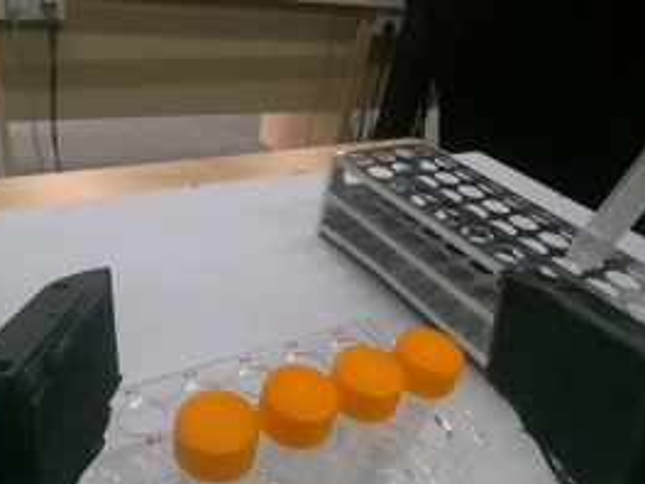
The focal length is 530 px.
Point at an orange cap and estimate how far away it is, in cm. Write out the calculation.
Position in the image: (216, 424)
Opposite edges: (216, 389), (216, 482)
Span in the image = 482 - 389 = 93 px
True span: about 2.2 cm
Distance from the camera = focal length * true span / span in the image = 530 * 2.2 / 93 = 12.5 cm
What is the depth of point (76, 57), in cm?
147.0
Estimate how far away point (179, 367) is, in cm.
31.0
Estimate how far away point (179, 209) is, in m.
0.462
